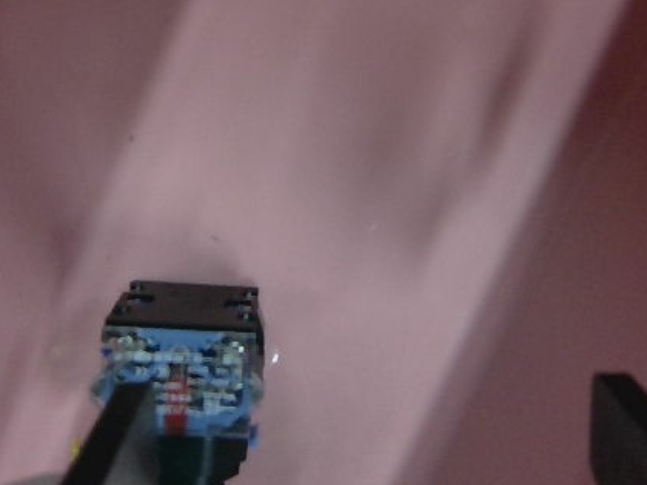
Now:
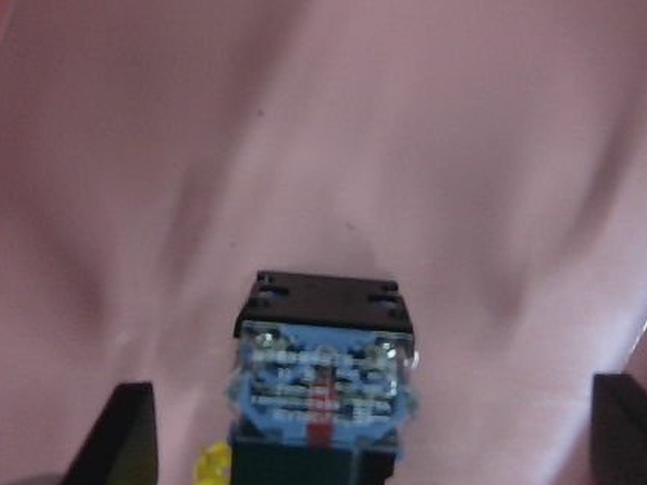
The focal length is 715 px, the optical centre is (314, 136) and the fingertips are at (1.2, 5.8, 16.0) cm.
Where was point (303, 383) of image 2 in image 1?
[158, 379]
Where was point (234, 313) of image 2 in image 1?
[103, 319]
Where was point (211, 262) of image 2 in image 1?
[89, 274]
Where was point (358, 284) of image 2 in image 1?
[220, 290]
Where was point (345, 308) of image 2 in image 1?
[201, 312]
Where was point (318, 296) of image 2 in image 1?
[179, 302]
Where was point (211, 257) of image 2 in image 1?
[89, 269]
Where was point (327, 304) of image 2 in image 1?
[185, 309]
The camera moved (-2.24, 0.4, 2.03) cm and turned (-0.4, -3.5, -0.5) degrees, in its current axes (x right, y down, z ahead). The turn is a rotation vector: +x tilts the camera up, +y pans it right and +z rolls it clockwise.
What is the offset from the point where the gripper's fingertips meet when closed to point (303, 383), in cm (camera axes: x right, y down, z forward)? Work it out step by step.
Match in image 1: (158, 379)
Lens distortion: small
Corrected for the turn = (158, 379) rotated by (0.4, 3.5, 0.5) degrees = (201, 370)
Shift in x = 201 - 303 = -102 px
Pixels from centre = 201 - 314 = -113 px
Depth = (focal length * move right - pixels from centre * move ahead) / shift = (715 * (-2.24) - (-113) * 2.03) / (-102) = (-1601.6 - (-229.39)) / (-102) = -1372.21 / (-102) = 13.5 cm
Right of the camera = (x - centre x) * depth / focal length = (303 - 314) * 13.5 / 715 = -0.2 cm
Down from the camera = (y - centre y) * depth / focal length = (383 - 136) * 13.5 / 715 = 4.7 cm
From the fingertips = (right, down, depth) - fingertips = (-0.2, 4.7, 13.5) - (1.2, 5.8, 16.0) = (-1.4, -1.1, -2.5) cm
Would the fingertips close on that exact spot? maybe
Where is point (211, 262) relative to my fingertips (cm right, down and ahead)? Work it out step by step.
Match in image 1: (89, 274)
Lens distortion: small
Corrected for the turn = (89, 274) rotated by (0.4, 3.5, 0.5) degrees = (135, 265)
Shift in x = 135 - 211 = -76 px
Pixels from centre = 135 - 314 = -179 px
Depth = (focal length * move right - pixels from centre * move ahead) / shift = (715 * (-2.24) - (-179) * 2.03) / (-76) = (-1601.6 - (-363.37)) / (-76) = -1238.23 / (-76) = 16.3 cm
Right of the camera = (x - centre x) * depth / focal length = (211 - 314) * 16.3 / 715 = -2.3 cm
Down from the camera = (y - centre y) * depth / focal length = (262 - 136) * 16.3 / 715 = 2.9 cm
From the fingertips = (right, down, depth) - fingertips = (-2.3, 2.9, 16.3) - (1.2, 5.8, 16.0) = (-3.5, -2.9, 0.3) cm
Would the fingertips close on that exact spot? no
